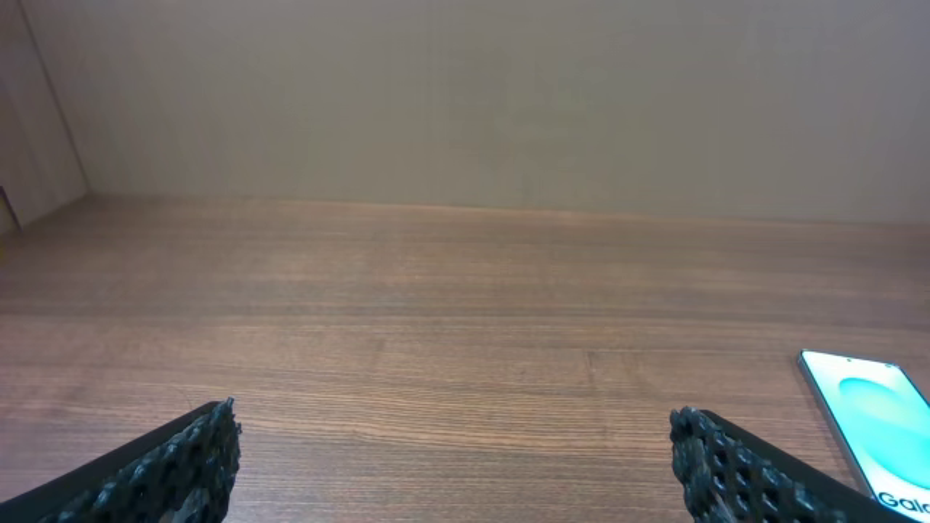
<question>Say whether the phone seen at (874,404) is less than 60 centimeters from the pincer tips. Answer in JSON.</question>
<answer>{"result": true}</answer>
